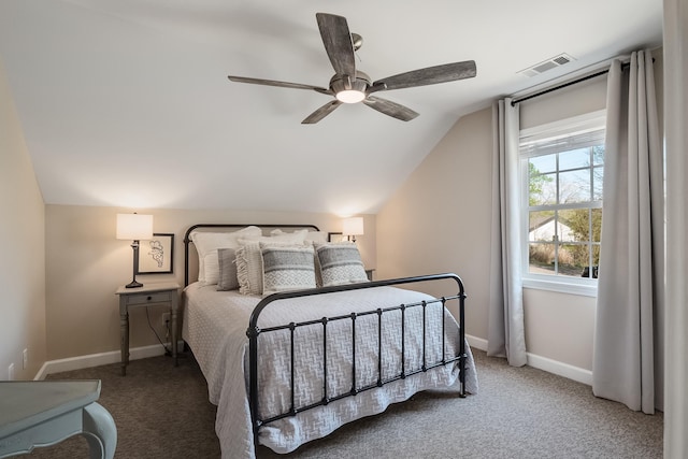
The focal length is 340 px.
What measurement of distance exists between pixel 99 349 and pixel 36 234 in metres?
1.11

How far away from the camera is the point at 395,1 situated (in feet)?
5.95

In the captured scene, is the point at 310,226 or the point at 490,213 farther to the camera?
the point at 310,226

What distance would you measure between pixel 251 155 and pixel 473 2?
6.97ft

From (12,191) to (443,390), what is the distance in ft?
10.4

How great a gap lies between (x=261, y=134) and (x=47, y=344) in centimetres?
248

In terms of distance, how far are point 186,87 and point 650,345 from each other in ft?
11.7

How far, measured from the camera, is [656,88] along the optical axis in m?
2.29

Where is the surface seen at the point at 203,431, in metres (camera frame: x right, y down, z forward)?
(-0.82, 1.19, 2.00)

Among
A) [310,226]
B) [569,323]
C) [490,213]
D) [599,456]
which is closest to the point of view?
[599,456]

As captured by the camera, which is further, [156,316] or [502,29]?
[156,316]

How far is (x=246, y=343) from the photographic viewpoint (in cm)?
165

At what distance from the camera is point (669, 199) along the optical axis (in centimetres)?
90

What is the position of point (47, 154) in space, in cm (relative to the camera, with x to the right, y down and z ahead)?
(-220, -56, 253)

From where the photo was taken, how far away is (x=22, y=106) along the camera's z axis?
2.21 meters

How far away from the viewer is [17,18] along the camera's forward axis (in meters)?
1.81

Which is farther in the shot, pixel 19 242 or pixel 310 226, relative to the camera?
pixel 310 226

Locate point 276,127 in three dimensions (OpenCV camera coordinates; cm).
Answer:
(-59, -89, 298)

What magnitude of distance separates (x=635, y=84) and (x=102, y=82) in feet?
11.6

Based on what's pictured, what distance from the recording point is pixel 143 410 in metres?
2.23

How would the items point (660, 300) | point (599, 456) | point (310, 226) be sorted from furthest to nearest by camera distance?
point (310, 226), point (660, 300), point (599, 456)

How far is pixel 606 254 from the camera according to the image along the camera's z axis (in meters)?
2.40

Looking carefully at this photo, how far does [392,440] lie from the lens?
1.91m
